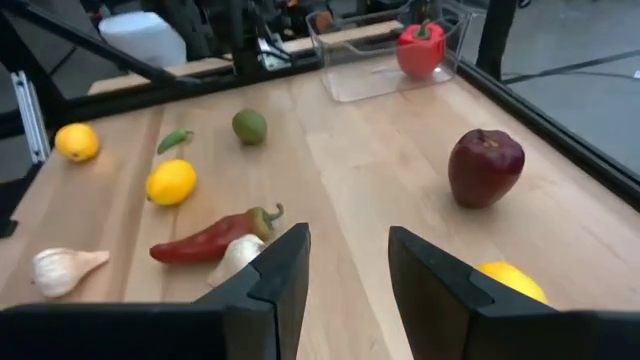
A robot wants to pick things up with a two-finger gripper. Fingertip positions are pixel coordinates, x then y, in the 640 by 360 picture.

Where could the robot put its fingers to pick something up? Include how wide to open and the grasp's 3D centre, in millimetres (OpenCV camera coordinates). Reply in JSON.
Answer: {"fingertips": [[149, 208], [198, 172]], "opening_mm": 76, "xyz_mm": [-189, 11, 414]}

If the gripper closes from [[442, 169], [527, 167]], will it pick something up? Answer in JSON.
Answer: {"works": true}

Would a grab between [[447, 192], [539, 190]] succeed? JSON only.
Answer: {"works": false, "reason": "slips"}

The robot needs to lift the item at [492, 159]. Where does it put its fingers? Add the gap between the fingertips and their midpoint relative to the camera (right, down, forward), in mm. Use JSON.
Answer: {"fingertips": [[439, 156], [531, 178]], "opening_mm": 90, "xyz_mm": [168, -15, 340]}

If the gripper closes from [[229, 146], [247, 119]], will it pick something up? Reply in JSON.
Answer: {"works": true}

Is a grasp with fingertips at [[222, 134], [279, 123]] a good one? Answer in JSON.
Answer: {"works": true}

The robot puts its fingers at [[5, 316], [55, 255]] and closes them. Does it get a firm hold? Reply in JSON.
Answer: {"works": false, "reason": "slips"}

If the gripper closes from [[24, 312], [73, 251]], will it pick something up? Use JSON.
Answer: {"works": true}

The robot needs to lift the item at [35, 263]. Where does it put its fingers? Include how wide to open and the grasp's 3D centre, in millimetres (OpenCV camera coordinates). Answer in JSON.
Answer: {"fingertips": [[47, 315], [86, 244]], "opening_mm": 83, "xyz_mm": [-266, 100, 338]}

